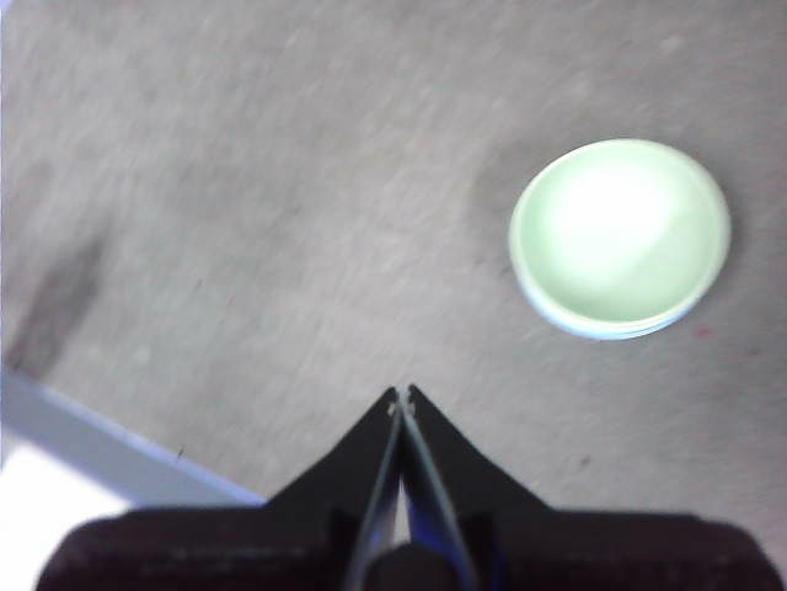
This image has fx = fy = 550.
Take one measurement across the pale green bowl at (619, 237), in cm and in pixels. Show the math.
Real size ≈ 13.7 cm
Edge pixels: (576, 150), (664, 325)
Size in pixels = √((664 - 576)² + (325 - 150)²) = 196 px
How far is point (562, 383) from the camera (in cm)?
44.1
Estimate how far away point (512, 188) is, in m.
0.501
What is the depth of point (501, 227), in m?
0.493
